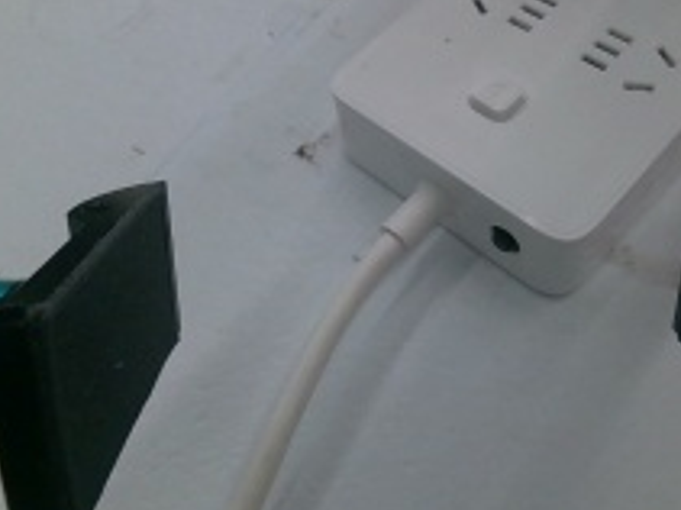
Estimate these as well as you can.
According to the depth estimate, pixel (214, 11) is 0.267 meters from the camera.
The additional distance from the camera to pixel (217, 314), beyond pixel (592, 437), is 0.033 meters.
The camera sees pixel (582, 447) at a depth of 0.168 meters.
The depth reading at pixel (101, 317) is 0.084 meters.
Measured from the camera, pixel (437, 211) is 0.190 meters away.
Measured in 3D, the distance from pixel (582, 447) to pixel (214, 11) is 0.202 meters.
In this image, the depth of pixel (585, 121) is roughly 0.179 meters.
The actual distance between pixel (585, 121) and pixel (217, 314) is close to 0.114 meters.
